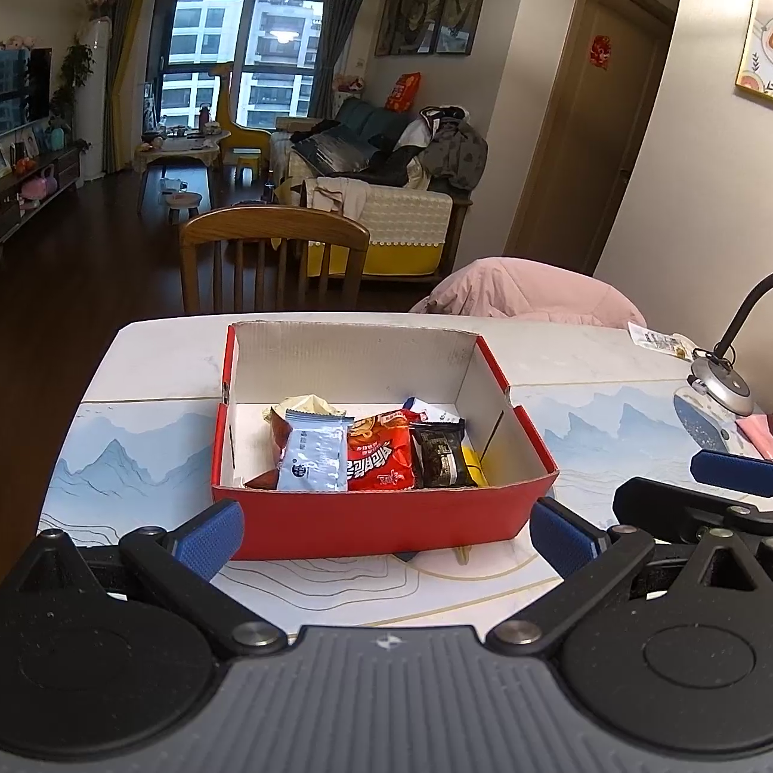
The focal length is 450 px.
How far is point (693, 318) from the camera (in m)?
1.000
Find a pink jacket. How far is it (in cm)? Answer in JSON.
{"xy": [531, 293], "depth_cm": 94.2}
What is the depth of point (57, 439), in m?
1.236
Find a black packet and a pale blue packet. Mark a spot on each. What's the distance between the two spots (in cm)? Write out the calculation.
Black packet: at (442, 454), depth ≈ 41.2 cm
Pale blue packet: at (314, 454), depth ≈ 36.9 cm
Offset across the image ≈ 11.3 cm
Depth offset = 41.2 − 36.9 = 4.3 cm
Total distance = √(offset across the image² + depth offset²) = √(11.3² + 4.3²) = 12.1 cm
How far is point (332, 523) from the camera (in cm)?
32.9
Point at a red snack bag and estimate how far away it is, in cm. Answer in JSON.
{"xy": [382, 458], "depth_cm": 40.9}
